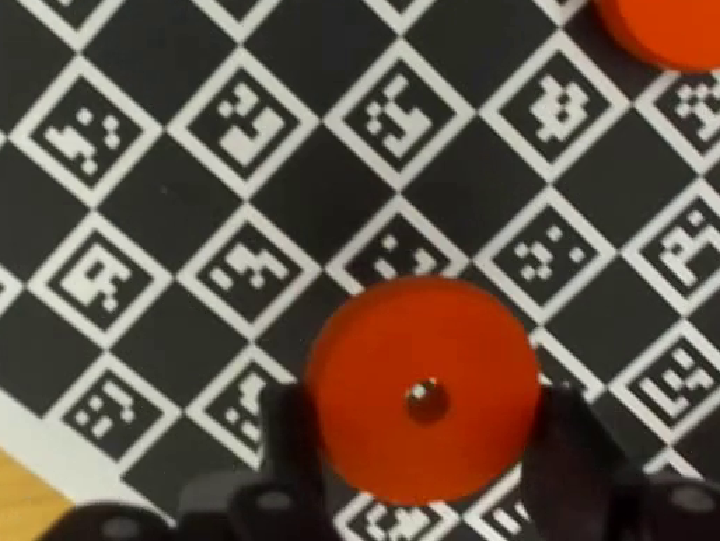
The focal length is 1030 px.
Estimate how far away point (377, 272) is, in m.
0.196
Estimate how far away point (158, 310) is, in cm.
19.7
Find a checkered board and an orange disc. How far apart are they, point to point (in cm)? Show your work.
Checkered board: pixel (229, 83), depth ≈ 18.2 cm
Orange disc: pixel (422, 363), depth ≈ 16.0 cm
Offset in the image plane ≈ 5.7 cm
Depth offset = 18.2 - 16.0 = 2.2 cm
Straight-line distance = sqrt(offset in the image plane^2 + depth offset^2) = sqrt(5.7^2 + 2.2^2) = 6.1 cm
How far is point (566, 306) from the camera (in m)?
0.199
